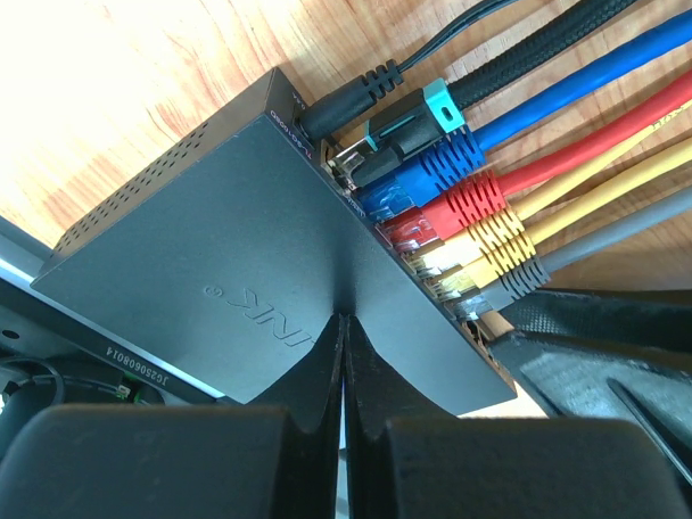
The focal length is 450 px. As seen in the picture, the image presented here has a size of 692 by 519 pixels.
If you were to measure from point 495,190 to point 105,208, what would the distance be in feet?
0.366

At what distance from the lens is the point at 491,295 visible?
144 mm

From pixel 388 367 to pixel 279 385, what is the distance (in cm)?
2.5

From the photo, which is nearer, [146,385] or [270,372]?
[270,372]

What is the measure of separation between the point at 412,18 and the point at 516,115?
0.108 ft

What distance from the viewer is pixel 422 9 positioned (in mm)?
101

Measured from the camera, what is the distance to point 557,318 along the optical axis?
15.8 centimetres

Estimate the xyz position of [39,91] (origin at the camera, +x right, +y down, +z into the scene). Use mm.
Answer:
(-81, -44, 116)

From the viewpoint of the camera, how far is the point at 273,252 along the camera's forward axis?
12.1 centimetres

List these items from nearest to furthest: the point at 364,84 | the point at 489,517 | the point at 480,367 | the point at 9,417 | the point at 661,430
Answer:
the point at 489,517 → the point at 364,84 → the point at 661,430 → the point at 480,367 → the point at 9,417

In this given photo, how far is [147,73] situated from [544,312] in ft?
0.481

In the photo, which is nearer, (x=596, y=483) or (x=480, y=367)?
(x=596, y=483)

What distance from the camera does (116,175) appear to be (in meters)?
0.135

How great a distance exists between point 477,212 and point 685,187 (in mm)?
65

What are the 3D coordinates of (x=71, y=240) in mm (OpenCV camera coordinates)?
(-83, -6, 133)

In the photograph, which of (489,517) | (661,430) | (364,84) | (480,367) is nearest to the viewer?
(489,517)

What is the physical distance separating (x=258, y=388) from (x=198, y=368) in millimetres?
25

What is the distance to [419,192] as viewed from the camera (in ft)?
0.378

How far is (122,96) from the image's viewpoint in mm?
117

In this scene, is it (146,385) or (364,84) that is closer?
(364,84)

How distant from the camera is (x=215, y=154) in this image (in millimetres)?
99

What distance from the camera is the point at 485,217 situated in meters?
0.122

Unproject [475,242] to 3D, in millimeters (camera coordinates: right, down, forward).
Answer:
(38, -5, 130)
